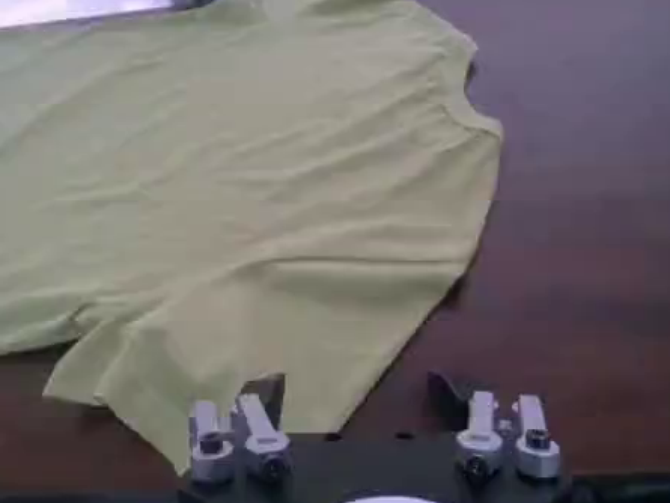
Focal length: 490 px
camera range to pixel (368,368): 26.5cm
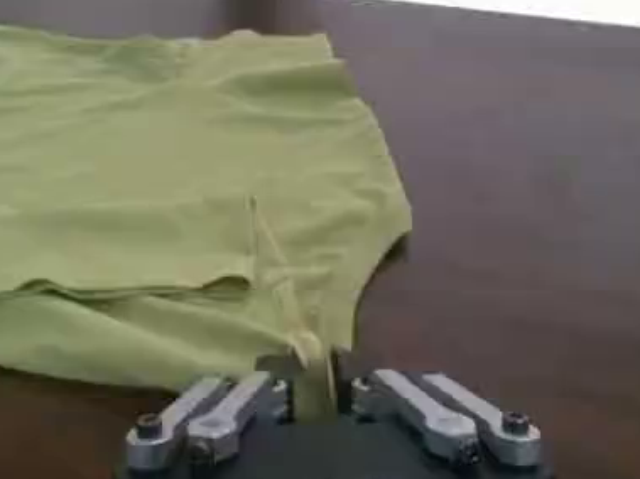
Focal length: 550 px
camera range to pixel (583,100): 54.9cm
